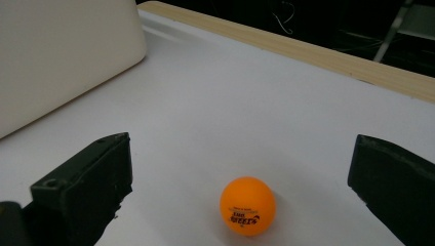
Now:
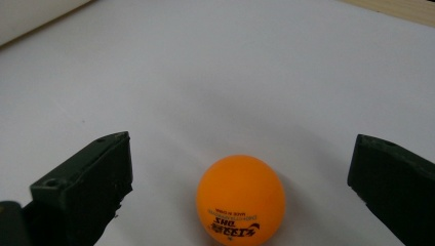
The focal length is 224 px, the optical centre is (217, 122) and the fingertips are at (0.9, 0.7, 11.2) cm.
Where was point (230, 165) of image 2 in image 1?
[241, 181]
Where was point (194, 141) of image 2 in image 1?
[214, 168]
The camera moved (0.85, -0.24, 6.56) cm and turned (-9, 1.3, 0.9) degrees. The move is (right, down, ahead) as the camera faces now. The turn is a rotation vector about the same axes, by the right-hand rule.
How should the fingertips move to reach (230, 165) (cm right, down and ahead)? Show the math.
Match in image 1: (241, 181)
Lens distortion: small
With the camera's turn undone = (241, 181) rotated by (9, -1.3, -0.9) degrees = (236, 144)
Disparity in y = 144 - 165 = -21 px
Pixels from centre = 144 - 122 = 22 px
Depth = (focal length * move down - pixels from centre * move ahead) / disparity = (224 * (-0.24) - 22 * 6.56) / (-21) = (-53.76 - 144.32) / (-21) = -198.08 / (-21) = 9.4 cm
Right of the camera = (x - centre x) * depth / focal length = (230 - 217) * 9.4 / 224 = 0.5 cm
Down from the camera = (y - centre y) * depth / focal length = (165 - 122) * 9.4 / 224 = 1.8 cm
Offset = (right, down, depth) - fingertips = (0.5, 1.8, 9.4) - (0.9, 0.7, 11.2) = (-0.4, 1.1, -1.8) cm
Between the fingers? yes
